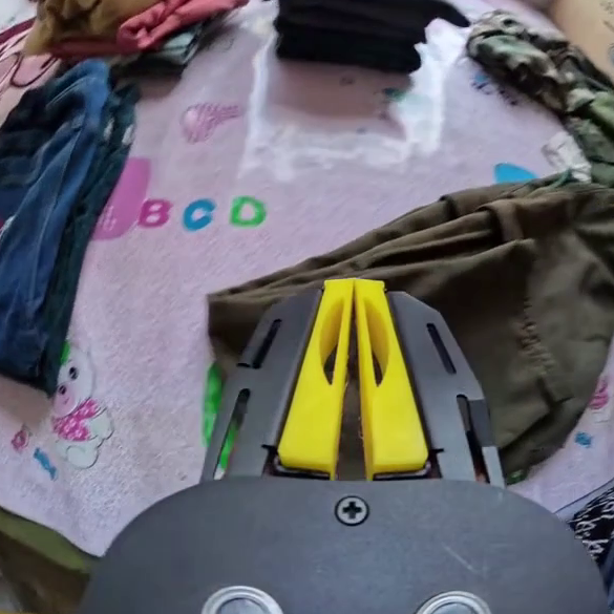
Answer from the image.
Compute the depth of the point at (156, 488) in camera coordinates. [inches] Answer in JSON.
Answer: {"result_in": 10.7}
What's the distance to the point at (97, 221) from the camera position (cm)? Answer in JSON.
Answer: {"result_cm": 34.0}
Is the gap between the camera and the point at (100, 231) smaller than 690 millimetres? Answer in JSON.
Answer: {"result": true}
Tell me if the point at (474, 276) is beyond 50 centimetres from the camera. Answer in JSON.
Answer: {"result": false}
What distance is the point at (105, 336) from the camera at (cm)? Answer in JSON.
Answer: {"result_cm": 30.7}
